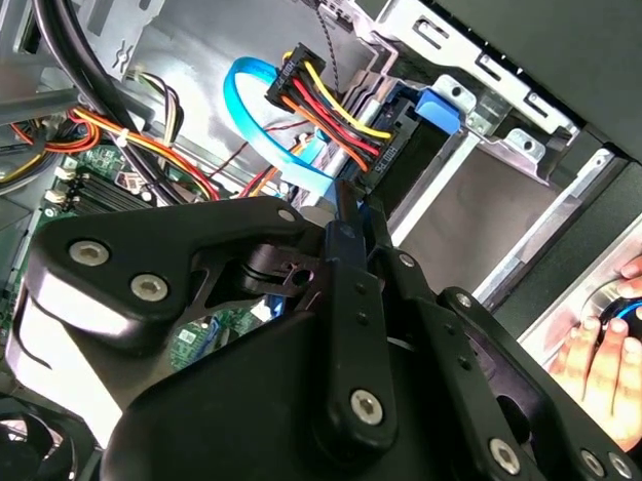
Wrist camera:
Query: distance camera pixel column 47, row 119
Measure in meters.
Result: about 0.264 m
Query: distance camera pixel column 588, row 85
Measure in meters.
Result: about 0.132 m
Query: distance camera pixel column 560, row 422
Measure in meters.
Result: about 0.085 m
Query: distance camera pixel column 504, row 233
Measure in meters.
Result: about 0.204 m
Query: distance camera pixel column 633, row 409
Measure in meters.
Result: about 0.341 m
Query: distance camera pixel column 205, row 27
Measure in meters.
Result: about 0.276 m
